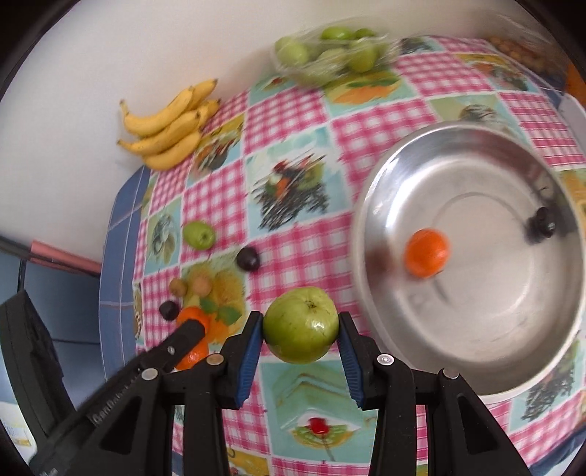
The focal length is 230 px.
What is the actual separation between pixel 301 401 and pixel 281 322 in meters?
0.14

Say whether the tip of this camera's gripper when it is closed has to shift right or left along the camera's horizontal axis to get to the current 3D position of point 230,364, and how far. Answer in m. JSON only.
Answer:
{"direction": "left", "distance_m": 0.025}

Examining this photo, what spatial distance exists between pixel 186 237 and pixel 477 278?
31.3 centimetres

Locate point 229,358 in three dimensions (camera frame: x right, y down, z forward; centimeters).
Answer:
(-2.5, 3.8, 7.6)

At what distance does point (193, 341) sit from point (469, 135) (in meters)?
0.29

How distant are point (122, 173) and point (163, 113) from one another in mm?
348

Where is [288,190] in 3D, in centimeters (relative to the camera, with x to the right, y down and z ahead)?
(-0.9, -7.5, 24.1)

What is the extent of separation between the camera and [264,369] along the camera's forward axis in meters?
0.21

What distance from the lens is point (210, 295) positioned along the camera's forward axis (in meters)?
0.26

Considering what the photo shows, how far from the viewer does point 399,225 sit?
0.18 metres

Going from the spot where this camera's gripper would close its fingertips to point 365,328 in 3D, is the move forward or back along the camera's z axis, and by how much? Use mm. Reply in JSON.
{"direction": "forward", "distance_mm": 48}

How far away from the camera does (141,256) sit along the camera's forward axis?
1.181 feet

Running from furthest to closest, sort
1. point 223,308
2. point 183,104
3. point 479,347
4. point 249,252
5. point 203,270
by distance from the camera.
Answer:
point 183,104 > point 203,270 > point 223,308 > point 249,252 > point 479,347

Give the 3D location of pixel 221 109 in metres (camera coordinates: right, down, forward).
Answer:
(-0.152, -0.296, 0.360)

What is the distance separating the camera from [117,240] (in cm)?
45.6

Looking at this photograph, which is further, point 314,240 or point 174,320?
point 174,320

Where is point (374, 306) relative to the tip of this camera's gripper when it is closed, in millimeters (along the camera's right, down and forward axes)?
(53, -2, 20)

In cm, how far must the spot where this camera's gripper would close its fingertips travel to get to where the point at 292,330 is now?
3.3

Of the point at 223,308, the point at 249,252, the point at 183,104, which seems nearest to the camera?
the point at 249,252

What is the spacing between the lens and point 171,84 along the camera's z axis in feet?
0.96

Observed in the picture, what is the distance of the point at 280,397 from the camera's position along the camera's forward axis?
0.19 metres

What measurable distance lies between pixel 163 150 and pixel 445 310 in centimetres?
50.4

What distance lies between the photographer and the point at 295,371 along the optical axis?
0.19 m

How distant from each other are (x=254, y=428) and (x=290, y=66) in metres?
0.45

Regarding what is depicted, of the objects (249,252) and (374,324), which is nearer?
(374,324)

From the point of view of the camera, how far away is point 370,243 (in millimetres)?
169

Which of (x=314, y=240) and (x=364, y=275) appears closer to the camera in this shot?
(x=364, y=275)
